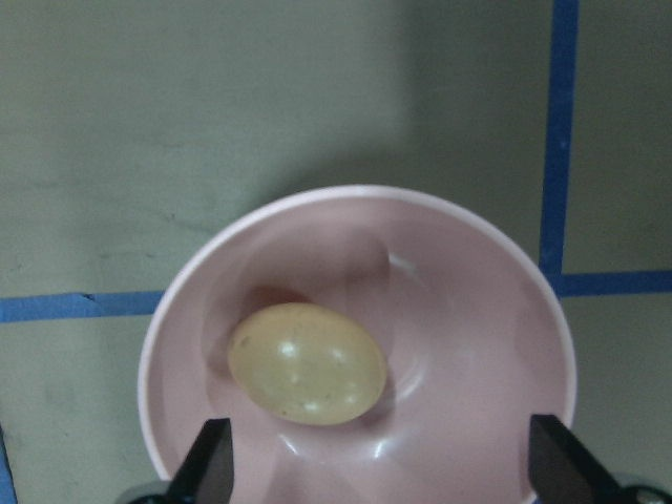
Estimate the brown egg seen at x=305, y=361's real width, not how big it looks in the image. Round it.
6 cm
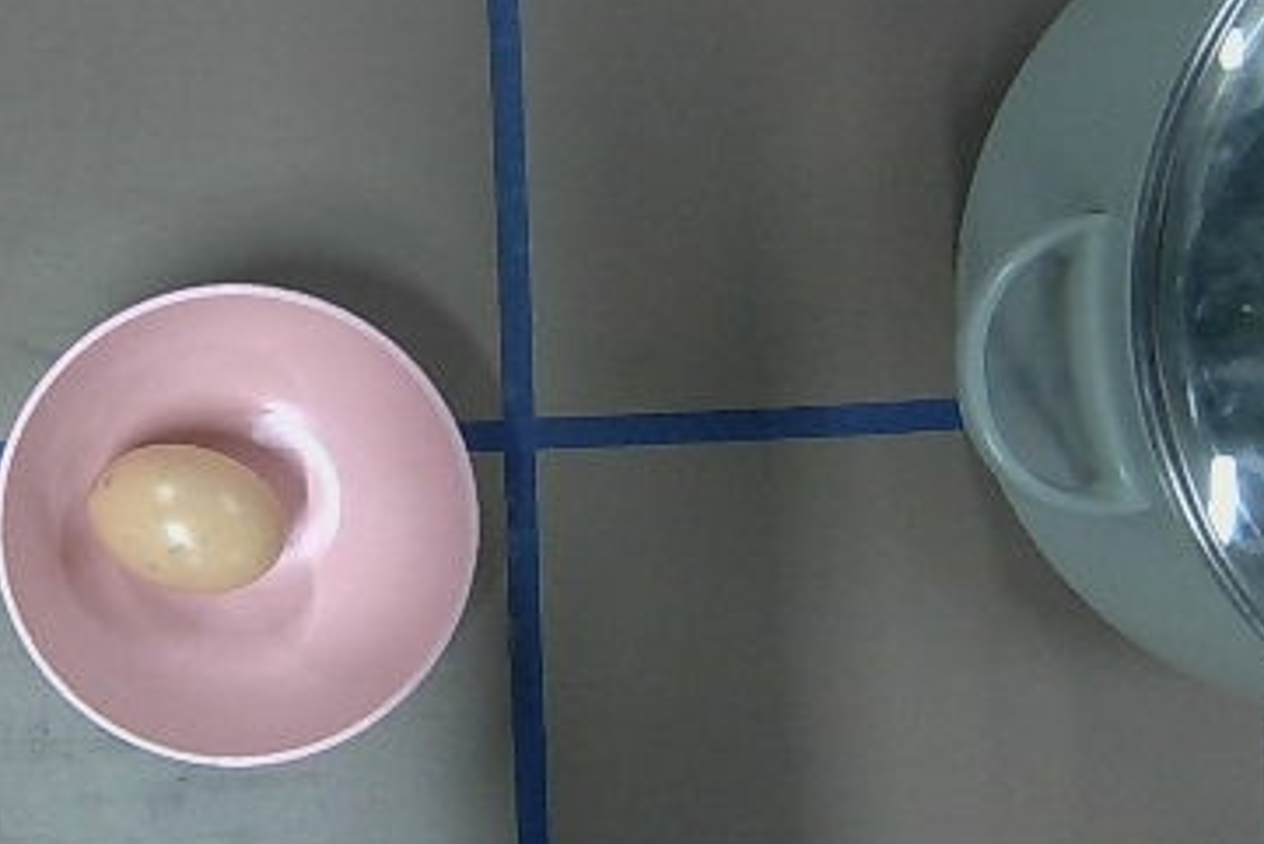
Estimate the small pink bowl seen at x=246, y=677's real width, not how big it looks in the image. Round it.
13 cm
